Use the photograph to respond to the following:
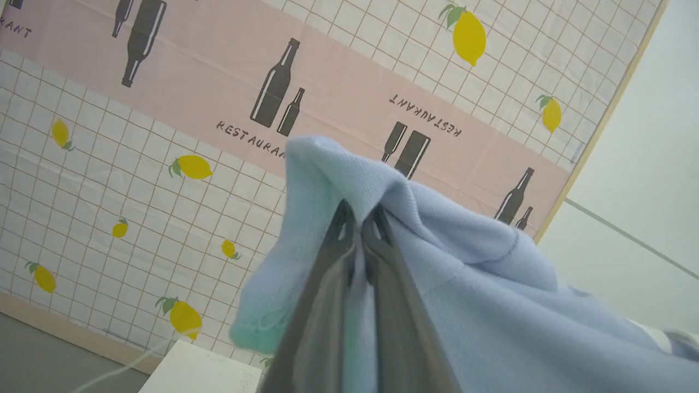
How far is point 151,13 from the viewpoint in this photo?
0.534 metres

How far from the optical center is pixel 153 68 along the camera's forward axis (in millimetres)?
554

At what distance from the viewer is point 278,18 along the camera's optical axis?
565 mm

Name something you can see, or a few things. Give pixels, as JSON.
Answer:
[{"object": "light blue polo shirt", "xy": [480, 284]}]

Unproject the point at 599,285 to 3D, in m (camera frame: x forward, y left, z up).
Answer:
(0.887, -0.872, -0.344)

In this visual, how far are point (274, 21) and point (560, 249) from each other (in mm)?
1054

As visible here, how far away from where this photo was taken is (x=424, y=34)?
0.599 meters

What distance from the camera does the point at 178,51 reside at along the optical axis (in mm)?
552

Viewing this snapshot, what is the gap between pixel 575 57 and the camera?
0.631 m

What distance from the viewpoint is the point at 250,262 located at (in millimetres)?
638

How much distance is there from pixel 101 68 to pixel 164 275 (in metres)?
0.480

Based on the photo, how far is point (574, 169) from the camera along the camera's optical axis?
68.6 cm

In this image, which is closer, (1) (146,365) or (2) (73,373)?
(2) (73,373)

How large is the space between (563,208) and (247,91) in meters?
0.964

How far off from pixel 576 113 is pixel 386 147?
19.42 inches

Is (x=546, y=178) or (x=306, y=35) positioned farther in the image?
(x=546, y=178)

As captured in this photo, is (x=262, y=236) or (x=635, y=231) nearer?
(x=262, y=236)

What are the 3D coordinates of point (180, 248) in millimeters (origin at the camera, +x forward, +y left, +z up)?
(623, 391, -144)
